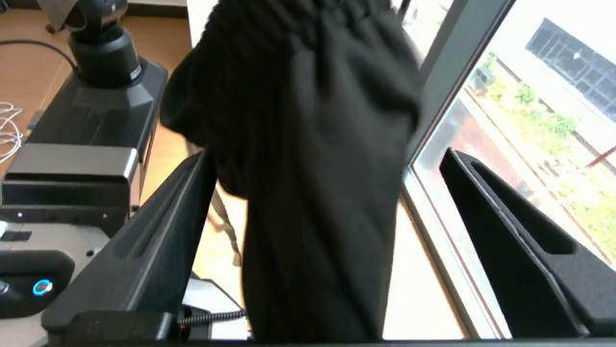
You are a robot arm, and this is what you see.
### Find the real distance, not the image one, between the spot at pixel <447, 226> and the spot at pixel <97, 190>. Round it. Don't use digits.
One hundred forty-one centimetres

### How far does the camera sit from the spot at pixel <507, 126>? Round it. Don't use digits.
One hundred eight centimetres

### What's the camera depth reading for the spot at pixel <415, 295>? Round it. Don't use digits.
One hundred thirty-one centimetres

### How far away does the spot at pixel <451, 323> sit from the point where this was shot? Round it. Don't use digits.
One hundred twenty-six centimetres

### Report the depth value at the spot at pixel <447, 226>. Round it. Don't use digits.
One hundred forty-four centimetres

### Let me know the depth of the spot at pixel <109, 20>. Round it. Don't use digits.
Thirty-nine centimetres

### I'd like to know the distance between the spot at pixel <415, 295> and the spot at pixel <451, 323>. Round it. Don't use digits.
Seventeen centimetres

